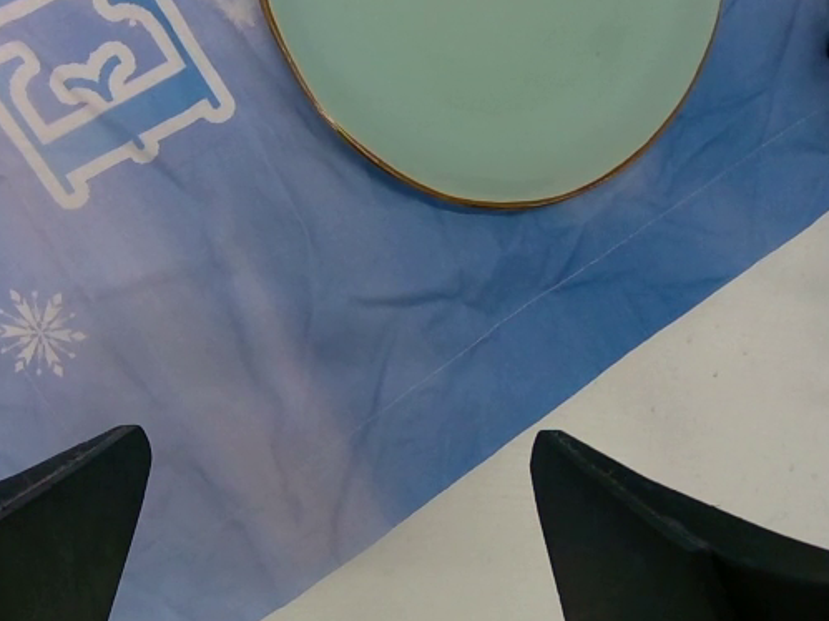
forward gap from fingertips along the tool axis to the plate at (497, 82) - 0.182 meters
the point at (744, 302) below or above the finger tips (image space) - above
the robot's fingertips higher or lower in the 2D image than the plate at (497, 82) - lower
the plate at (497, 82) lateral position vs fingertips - right 0.060 meters
